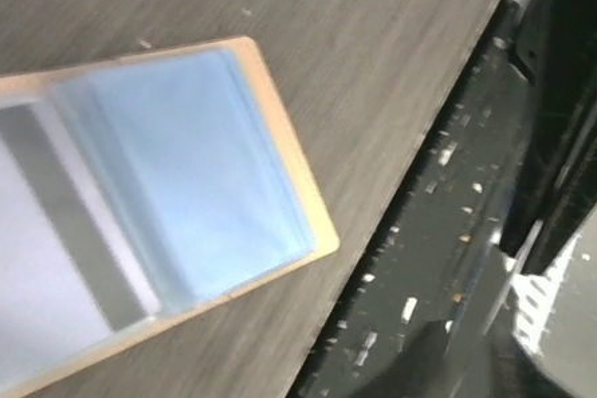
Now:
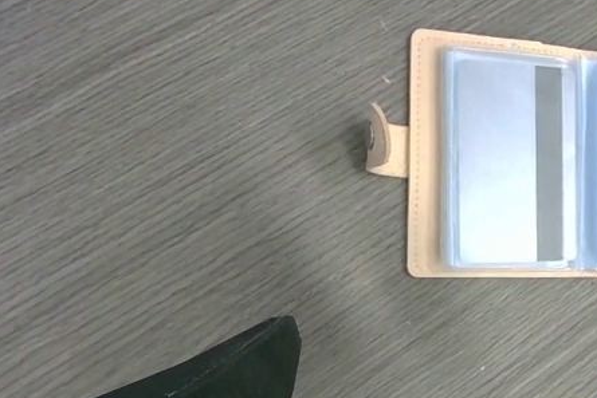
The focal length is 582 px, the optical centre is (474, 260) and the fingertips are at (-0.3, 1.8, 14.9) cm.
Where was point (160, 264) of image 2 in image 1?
out of view
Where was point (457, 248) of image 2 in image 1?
out of view
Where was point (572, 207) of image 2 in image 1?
[125, 250]
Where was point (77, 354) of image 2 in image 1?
out of view
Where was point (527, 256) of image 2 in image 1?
[96, 333]
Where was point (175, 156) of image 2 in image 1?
out of view
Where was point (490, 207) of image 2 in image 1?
[12, 301]
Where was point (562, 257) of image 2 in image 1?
[145, 313]
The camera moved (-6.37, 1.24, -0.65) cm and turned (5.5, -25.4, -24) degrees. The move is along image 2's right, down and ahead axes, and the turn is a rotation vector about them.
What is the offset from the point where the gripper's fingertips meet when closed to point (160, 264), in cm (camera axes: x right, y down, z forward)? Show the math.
In image 1: out of view, so can't triangulate
Depth by eye ≈ 21.8 cm
Right of the camera = (x - centre x) * depth / focal length = (160 - 474) * 21.8 / 582 = -11.8 cm
Down from the camera = (y - centre y) * depth / focal length = (264 - 260) * 21.8 / 582 = 0.1 cm
Offset = (right, down, depth) - fingertips = (-11.8, 0.1, 21.8) - (-0.3, 1.8, 14.9) = (-11.5, -1.7, 6.9) cm
Between the fingers? no
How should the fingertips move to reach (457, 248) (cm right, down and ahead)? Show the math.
In image 1: out of view, so can't triangulate
Depth by eye ≈ 24.5 cm
Right of the camera = (x - centre x) * depth / focal length = (457 - 474) * 24.5 / 582 = -0.7 cm
Down from the camera = (y - centre y) * depth / focal length = (248 - 260) * 24.5 / 582 = -0.5 cm
Offset = (right, down, depth) - fingertips = (-0.7, -0.5, 24.5) - (-0.3, 1.8, 14.9) = (-0.4, -2.3, 9.6) cm
Between the fingers? no
